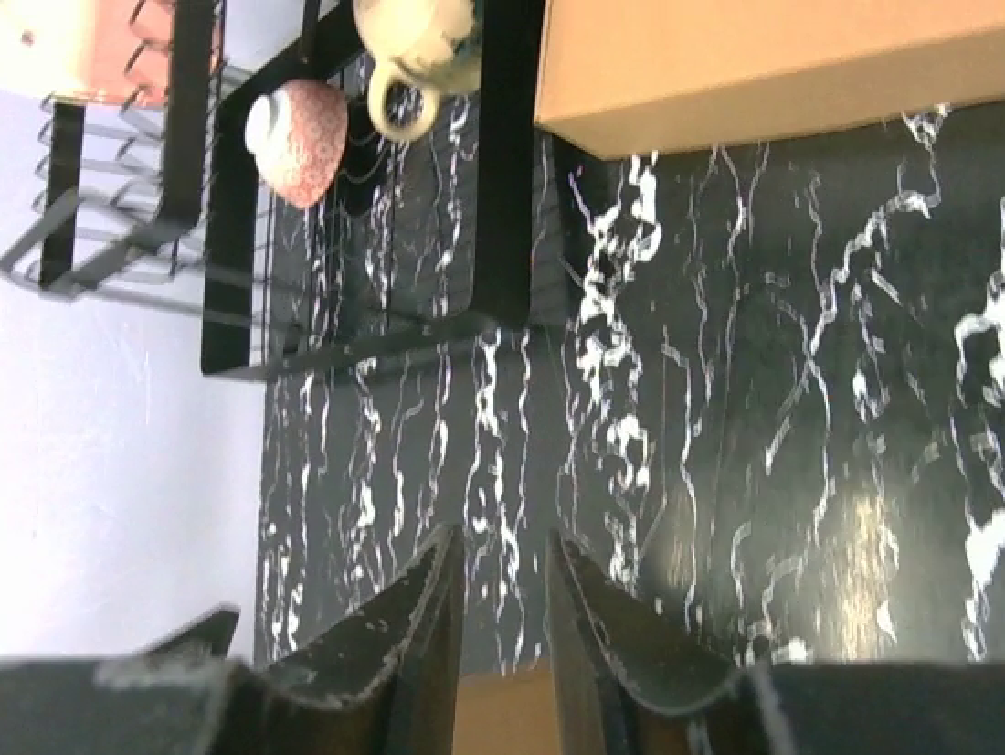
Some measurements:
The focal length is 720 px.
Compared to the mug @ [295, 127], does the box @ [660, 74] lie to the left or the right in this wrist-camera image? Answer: right
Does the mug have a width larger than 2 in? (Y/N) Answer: Y
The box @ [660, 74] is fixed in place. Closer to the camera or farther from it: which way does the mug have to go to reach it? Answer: closer
